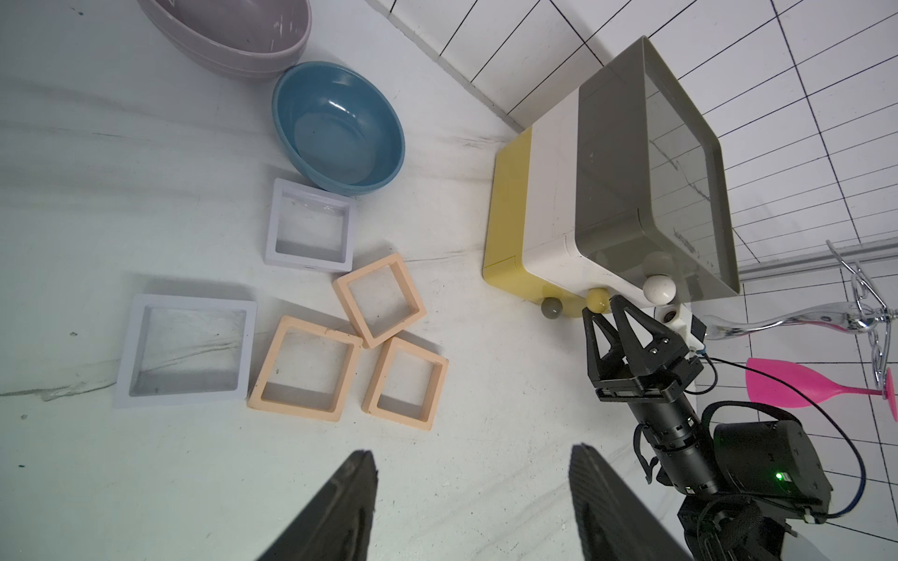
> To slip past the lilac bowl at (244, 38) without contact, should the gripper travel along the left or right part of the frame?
right
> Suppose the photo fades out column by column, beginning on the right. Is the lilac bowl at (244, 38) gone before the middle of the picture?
no
